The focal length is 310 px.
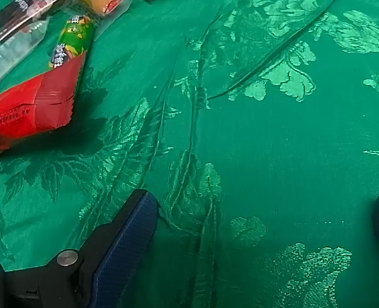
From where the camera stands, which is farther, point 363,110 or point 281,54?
point 281,54

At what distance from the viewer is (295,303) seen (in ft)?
0.307

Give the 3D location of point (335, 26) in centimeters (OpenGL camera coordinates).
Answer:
(9.1, 8.1, -16.7)

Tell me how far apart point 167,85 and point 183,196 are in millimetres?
66

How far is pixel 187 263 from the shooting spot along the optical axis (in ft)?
0.360

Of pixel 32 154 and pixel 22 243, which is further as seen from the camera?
pixel 32 154

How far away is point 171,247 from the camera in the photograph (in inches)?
4.51

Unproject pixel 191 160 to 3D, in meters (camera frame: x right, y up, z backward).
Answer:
(0.001, -0.003, -0.134)

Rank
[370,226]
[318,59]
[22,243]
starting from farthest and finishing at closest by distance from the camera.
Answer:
[318,59]
[22,243]
[370,226]

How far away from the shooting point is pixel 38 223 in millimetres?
131

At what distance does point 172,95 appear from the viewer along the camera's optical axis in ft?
0.519

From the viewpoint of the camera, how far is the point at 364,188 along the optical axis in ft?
0.358

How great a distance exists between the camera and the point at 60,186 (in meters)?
0.140

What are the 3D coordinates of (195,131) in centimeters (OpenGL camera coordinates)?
(0.3, 1.0, -14.2)

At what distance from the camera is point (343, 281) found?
0.305 feet

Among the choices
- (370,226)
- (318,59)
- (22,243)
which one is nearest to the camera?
(370,226)

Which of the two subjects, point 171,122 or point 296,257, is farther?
point 171,122

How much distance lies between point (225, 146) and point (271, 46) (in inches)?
2.92

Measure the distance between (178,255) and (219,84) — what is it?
0.291 feet

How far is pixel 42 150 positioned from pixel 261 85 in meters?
0.122

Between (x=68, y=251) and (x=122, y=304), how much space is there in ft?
0.120

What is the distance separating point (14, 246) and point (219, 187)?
10.4 cm

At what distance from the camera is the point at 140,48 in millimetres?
188
